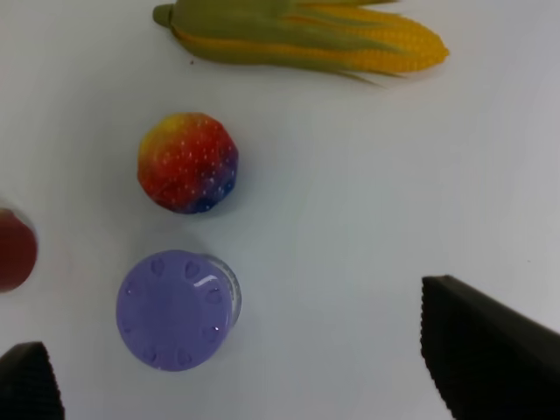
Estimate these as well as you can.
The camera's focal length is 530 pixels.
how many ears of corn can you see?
there is one ear of corn.
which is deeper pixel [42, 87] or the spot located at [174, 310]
pixel [42, 87]
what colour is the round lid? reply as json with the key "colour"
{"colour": "purple"}
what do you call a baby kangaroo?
a joey
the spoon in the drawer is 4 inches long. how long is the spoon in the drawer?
the spoon in the drawer is 4 inches long.
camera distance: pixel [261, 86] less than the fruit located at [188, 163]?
No.
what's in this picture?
a toy-like ear of corn, a multicoloured speckled ball, a container with a purple lid and part of a red round object sit on a white surface, with dark gripper fingers at the edges.
